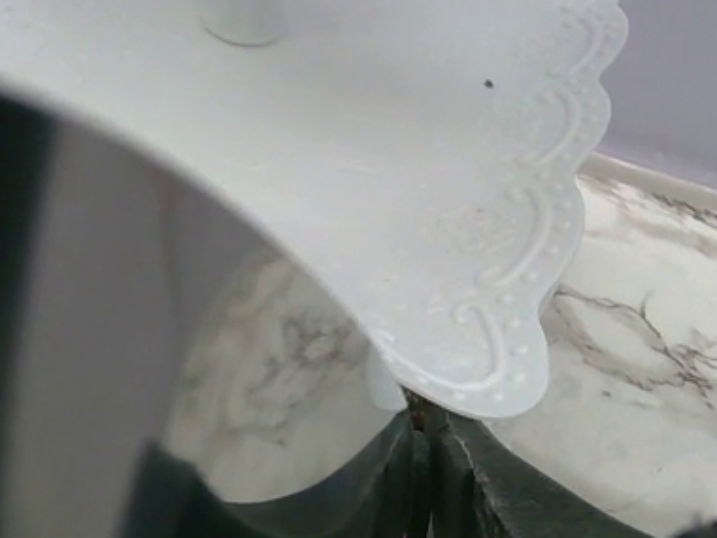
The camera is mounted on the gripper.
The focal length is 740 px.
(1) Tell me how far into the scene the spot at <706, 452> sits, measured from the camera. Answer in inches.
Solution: 11.4 inches.
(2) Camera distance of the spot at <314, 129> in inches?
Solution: 7.1 inches.
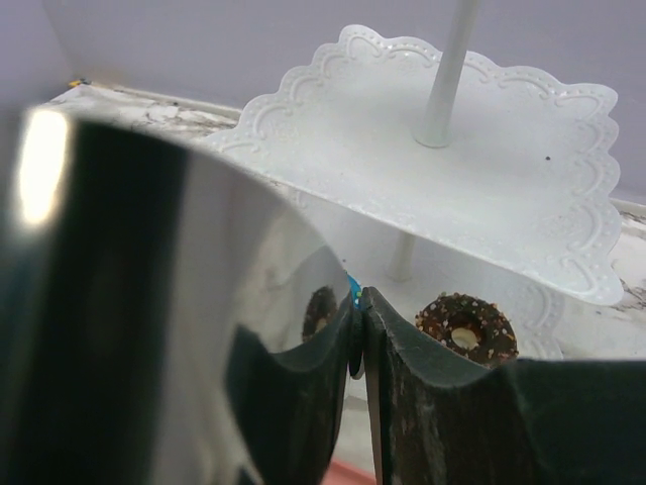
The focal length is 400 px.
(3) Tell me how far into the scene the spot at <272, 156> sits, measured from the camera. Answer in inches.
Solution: 8.3 inches.
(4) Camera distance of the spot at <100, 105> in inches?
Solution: 20.9 inches.
